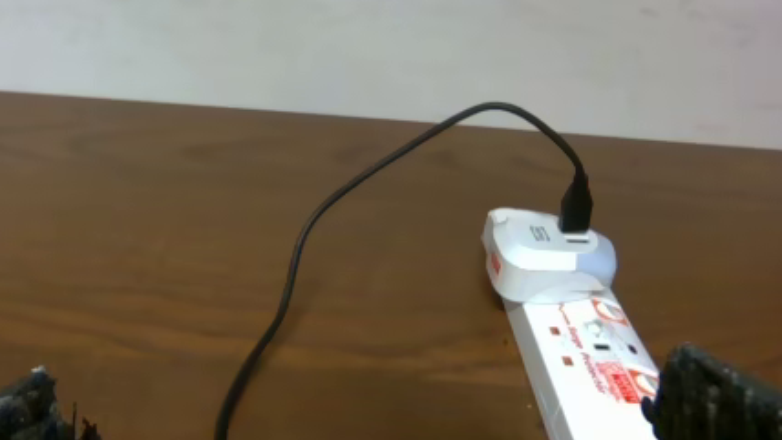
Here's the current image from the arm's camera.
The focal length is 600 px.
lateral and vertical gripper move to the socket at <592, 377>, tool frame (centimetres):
right: 12.6 and down: 13.3
